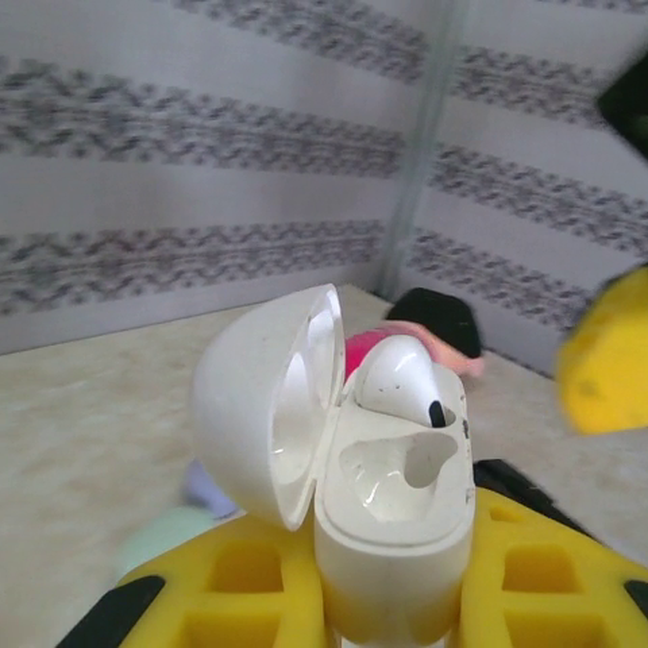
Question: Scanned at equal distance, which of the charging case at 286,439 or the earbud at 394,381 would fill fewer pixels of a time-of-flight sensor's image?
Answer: the earbud

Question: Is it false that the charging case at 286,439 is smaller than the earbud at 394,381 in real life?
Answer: yes

